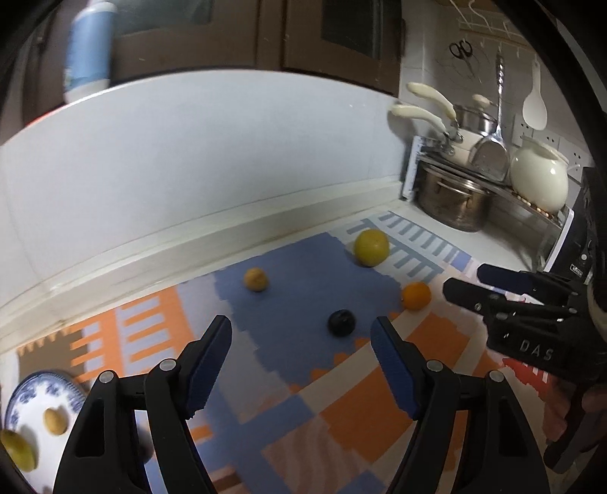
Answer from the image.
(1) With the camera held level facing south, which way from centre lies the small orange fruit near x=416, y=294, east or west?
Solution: west
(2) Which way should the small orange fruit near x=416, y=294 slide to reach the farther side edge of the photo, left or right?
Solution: left
